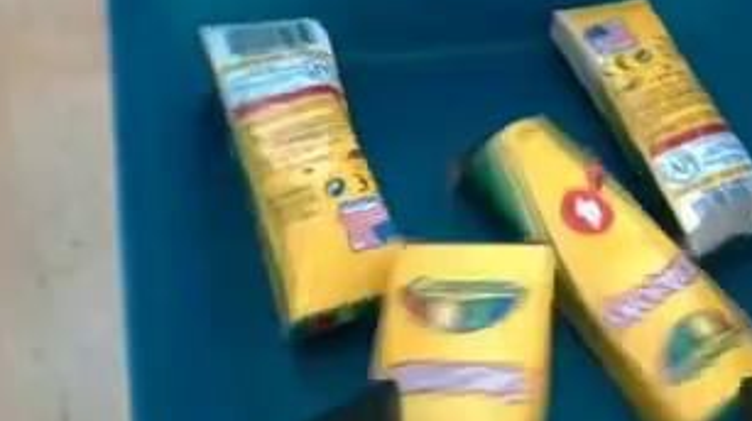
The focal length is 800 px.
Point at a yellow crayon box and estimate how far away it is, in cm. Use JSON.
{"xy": [667, 331], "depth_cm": 20.6}
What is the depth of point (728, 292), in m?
0.238
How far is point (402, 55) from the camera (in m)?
0.260
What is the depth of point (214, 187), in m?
0.226
